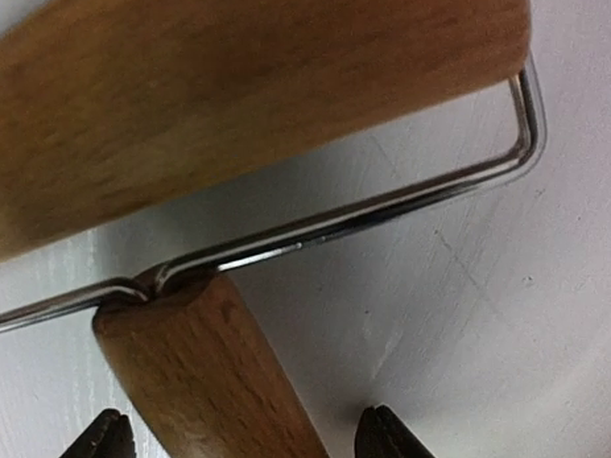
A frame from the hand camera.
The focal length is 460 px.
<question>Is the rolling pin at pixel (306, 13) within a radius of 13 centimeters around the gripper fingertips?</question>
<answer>yes</answer>
